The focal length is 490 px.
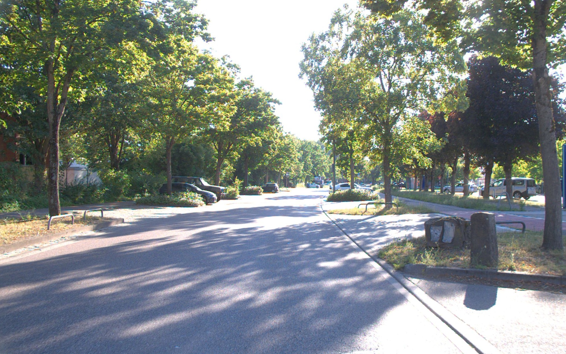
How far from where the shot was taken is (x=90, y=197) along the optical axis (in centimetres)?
3146

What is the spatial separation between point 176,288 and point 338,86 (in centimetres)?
1722

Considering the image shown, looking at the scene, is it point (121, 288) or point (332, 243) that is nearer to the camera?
point (121, 288)

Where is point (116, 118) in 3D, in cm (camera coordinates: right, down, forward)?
(-1185, -395, 3505)

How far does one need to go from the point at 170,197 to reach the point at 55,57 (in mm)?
16829

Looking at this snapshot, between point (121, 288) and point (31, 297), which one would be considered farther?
point (121, 288)

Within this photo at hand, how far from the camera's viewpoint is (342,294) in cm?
657

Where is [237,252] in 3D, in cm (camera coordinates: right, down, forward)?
(-95, 150, 1035)

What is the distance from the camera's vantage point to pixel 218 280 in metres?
7.40

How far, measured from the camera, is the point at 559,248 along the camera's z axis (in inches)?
352

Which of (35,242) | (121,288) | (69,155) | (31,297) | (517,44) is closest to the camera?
(31,297)

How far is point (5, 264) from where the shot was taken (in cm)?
940

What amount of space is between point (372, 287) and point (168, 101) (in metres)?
28.8

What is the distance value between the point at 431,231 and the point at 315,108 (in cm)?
3180

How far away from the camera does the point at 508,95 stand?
1226 inches

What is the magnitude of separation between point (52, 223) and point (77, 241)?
3.40 m

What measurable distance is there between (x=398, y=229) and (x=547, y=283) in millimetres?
7885

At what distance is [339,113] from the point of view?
21.5m

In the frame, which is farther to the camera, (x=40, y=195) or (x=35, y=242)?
(x=40, y=195)

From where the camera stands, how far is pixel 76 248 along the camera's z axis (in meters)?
11.2

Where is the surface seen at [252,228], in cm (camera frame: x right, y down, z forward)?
(-97, 153, 1533)

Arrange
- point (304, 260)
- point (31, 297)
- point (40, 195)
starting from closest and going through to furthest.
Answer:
point (31, 297) → point (304, 260) → point (40, 195)

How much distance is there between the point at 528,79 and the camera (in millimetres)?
29426
